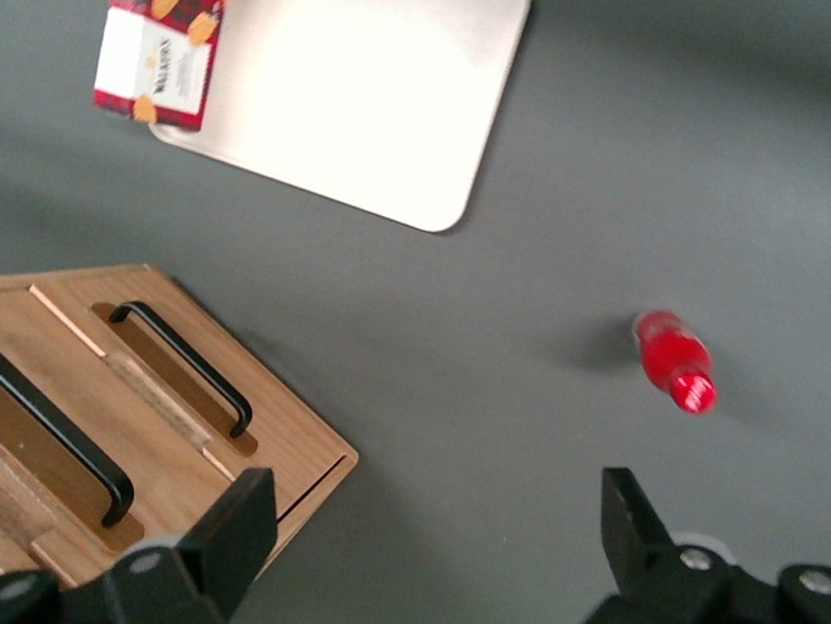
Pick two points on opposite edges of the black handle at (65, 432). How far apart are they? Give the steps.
Actual size ≈ 12.4 cm
Edge pixels: (21, 372), (125, 514)
Size in pixels = sqrt((125 - 21)^2 + (514 - 372)^2) = 176 px
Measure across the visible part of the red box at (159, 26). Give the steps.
Actual size ≈ 10.9 cm
Edge pixels: (107, 18), (218, 36)
Size in pixels = sqrt((218 - 107)^2 + (36 - 18)^2) = 112 px
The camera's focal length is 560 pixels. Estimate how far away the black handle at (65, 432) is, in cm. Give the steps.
Depth = focal length * actual size / size in pixels = 560 * 12.4 / 176 = 39.5 cm
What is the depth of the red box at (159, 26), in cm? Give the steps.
Depth = focal length * actual size / size in pixels = 560 * 10.9 / 112 = 54.5 cm
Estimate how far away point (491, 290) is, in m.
0.584
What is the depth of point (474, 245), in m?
0.581
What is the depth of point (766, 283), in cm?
53.3
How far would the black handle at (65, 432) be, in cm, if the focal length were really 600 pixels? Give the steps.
Depth = focal length * actual size / size in pixels = 600 * 12.4 / 176 = 42.3 cm
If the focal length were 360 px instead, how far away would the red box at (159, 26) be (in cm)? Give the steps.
Depth = focal length * actual size / size in pixels = 360 * 10.9 / 112 = 35.0 cm
